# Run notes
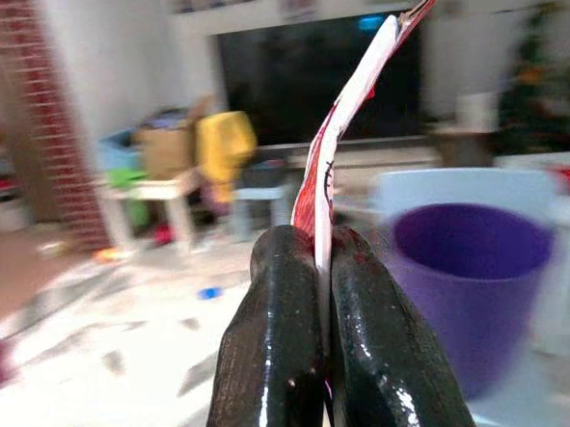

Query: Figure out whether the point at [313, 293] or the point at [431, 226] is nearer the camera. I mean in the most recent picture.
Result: the point at [313, 293]
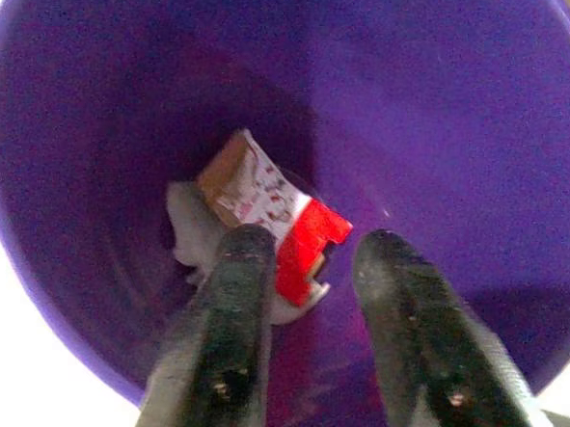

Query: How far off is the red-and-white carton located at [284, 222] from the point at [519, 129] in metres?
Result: about 0.257 m
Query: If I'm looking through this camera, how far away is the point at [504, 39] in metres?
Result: about 0.234 m
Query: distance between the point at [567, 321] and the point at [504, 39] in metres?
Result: about 0.164 m
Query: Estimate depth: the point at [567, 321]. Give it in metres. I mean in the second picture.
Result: about 0.185 m
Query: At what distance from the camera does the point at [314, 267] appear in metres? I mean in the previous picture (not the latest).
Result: about 0.074 m
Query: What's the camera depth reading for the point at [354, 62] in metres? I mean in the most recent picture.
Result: about 0.323 m
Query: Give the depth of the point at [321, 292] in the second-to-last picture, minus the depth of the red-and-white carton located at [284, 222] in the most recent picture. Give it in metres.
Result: -0.374 m
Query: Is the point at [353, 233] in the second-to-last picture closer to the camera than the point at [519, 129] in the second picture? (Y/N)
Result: Y
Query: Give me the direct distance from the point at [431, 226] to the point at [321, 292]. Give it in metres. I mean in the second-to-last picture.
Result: about 0.803 m
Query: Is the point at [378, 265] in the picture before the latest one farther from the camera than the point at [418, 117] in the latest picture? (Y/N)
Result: N
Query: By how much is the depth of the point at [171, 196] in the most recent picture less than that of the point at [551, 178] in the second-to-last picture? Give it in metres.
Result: 0.444 m
